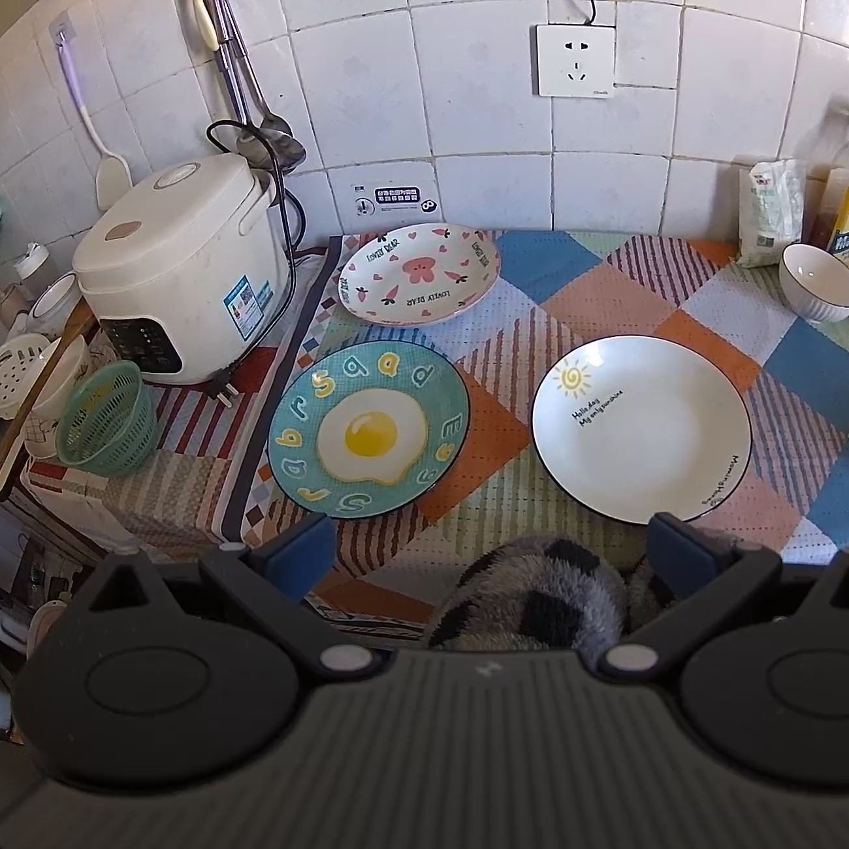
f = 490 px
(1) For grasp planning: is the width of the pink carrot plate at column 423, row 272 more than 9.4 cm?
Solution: Yes.
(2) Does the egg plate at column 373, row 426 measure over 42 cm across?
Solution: No.
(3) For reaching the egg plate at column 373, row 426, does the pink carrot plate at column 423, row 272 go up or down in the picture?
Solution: Down.
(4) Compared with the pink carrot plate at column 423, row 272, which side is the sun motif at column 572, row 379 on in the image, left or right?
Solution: Right.
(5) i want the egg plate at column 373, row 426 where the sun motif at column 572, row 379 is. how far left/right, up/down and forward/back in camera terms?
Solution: Right 19.5 cm / up 4.6 cm / back 0.3 cm.
